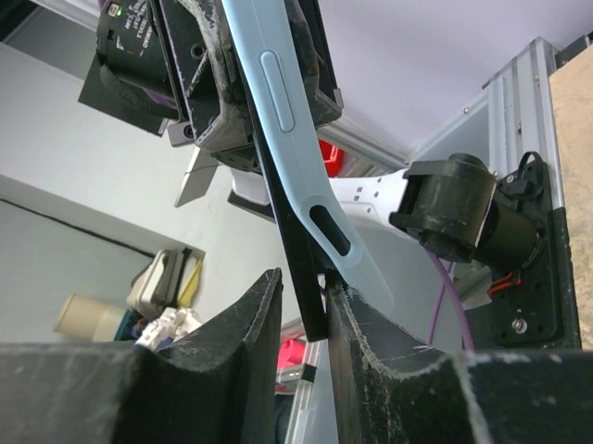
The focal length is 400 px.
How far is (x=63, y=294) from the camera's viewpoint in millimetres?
2471

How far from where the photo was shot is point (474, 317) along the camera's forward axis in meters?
0.43

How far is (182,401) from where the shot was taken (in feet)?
0.15

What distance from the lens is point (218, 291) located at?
2600 millimetres

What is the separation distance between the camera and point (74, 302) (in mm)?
2296

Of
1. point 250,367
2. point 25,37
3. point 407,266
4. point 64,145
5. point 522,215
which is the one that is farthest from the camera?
point 25,37

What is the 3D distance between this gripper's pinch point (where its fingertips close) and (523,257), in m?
0.32

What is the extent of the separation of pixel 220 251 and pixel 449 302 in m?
2.33

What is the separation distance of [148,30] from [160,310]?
2.40m

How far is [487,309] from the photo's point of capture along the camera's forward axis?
418 mm

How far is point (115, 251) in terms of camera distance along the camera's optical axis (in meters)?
2.69

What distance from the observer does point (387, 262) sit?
65.9cm

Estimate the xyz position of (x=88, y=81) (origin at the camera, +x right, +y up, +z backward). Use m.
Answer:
(-0.538, 0.363, -1.049)

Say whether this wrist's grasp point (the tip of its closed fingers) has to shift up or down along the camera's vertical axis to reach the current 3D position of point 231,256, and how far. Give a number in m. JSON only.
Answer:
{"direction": "down", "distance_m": 0.207}

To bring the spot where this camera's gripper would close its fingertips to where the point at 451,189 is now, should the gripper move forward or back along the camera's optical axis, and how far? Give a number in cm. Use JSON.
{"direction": "forward", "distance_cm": 19.4}

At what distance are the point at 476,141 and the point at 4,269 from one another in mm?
2744

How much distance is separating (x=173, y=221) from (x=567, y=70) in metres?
2.47

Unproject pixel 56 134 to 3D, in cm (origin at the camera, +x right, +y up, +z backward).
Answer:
(-152.4, 55.4, -256.8)

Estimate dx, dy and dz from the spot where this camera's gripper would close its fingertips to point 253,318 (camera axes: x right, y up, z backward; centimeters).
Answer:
(-1.1, 0.5, 5.3)

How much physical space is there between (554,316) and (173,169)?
271.2 centimetres

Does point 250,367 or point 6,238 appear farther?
point 6,238

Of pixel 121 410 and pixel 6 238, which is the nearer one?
pixel 121 410

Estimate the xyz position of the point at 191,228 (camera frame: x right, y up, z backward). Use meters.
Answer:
(-0.694, -0.047, -2.673)

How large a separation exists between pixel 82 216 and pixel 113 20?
264.5 cm

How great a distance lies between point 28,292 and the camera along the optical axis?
240.5 cm

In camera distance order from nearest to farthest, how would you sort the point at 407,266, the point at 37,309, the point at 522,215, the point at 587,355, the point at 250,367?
the point at 587,355 → the point at 250,367 → the point at 522,215 → the point at 407,266 → the point at 37,309
